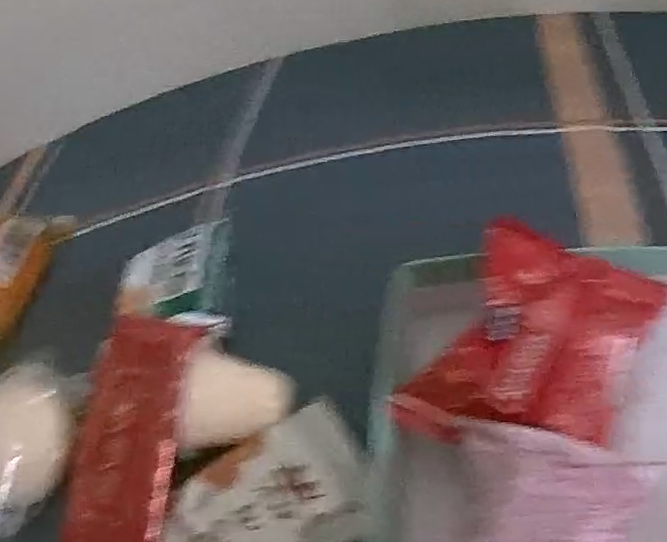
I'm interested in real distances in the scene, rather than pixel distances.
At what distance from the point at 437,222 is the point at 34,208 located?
1.075 ft

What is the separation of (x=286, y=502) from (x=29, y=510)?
0.135 m

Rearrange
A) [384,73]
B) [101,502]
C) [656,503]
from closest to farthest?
[656,503]
[101,502]
[384,73]

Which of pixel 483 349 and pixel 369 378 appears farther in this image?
pixel 369 378

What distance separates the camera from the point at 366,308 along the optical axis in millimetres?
268

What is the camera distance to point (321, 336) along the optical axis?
0.869ft

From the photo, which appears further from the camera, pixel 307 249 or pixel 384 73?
pixel 384 73

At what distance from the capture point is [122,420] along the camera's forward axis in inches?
9.27

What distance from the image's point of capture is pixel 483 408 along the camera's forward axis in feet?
0.613

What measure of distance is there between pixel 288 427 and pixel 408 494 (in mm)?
54

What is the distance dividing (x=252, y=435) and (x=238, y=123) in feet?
0.834

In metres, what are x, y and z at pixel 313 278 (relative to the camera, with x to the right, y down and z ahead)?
(-0.009, 0.003, 0.290)

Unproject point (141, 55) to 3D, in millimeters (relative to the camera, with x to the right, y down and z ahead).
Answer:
(-165, -185, 480)

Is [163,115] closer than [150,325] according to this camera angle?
No

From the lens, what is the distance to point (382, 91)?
39.0 cm

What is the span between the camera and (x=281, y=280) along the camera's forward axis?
0.296 m

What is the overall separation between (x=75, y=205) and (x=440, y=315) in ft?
0.992

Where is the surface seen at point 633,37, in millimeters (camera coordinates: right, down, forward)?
(188, -176, 378)

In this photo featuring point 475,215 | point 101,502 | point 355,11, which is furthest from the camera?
point 355,11

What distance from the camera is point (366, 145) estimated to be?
352mm

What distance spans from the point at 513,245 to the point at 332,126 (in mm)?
194

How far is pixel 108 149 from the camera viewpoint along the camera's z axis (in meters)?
0.464

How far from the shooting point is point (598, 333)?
7.18 inches
